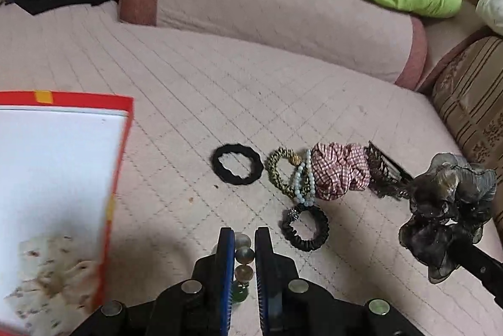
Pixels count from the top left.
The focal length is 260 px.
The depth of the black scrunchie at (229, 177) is 27.6 cm.
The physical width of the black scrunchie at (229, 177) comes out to 5.8 cm.
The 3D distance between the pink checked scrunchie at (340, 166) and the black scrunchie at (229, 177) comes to 13.1 cm.
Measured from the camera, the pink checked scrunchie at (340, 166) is 29.5 cm away.
